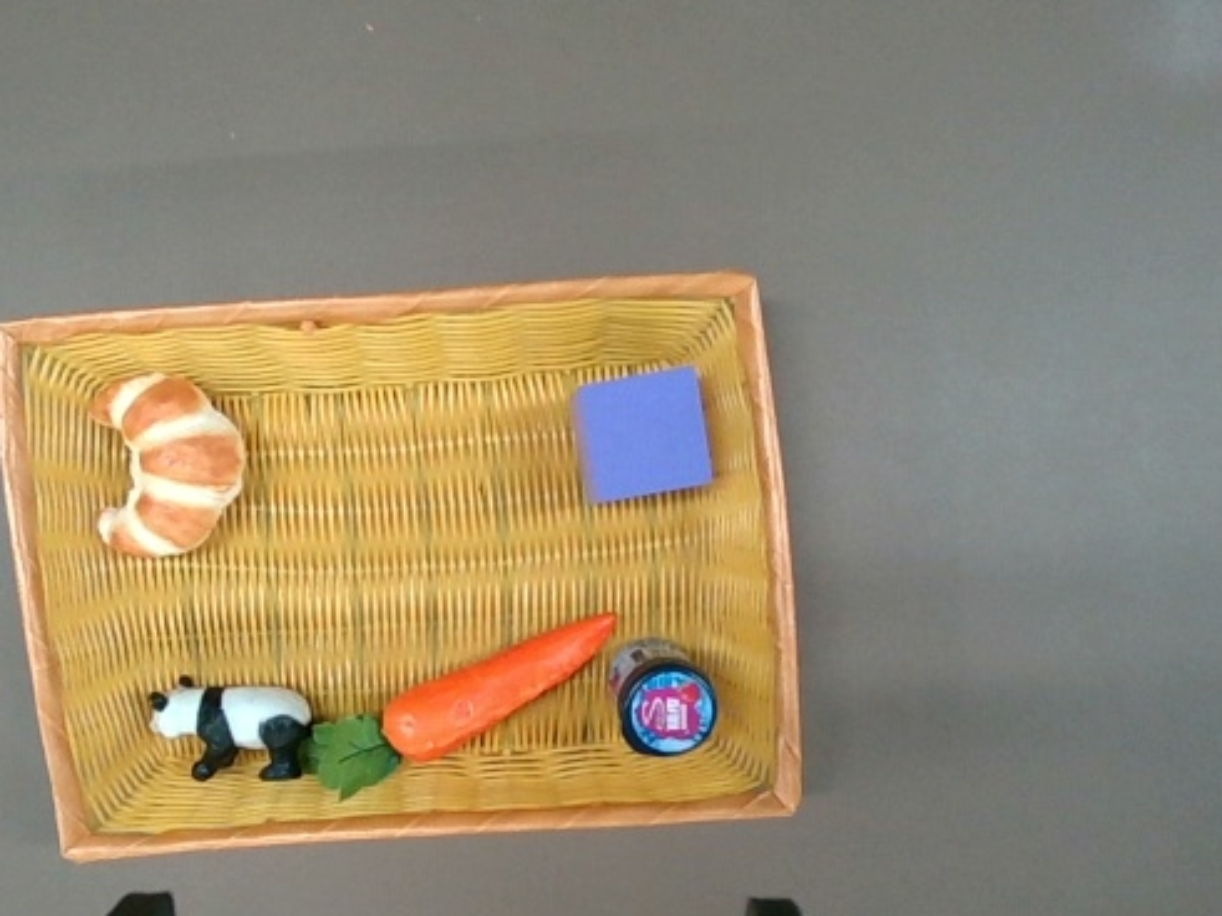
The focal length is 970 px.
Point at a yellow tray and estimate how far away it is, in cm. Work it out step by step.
Location: (416, 556)
Edges: (22, 593), (787, 540)
Size in pixels = √((787 - 22)² + (593 - 540)²) = 767 px
True size ≈ 39.4 cm
Depth = focal length × true size / size in pixels = 970 × 39.4 / 767 = 49.8 cm
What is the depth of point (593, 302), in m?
0.490
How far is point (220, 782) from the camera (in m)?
0.540
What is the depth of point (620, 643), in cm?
55.4
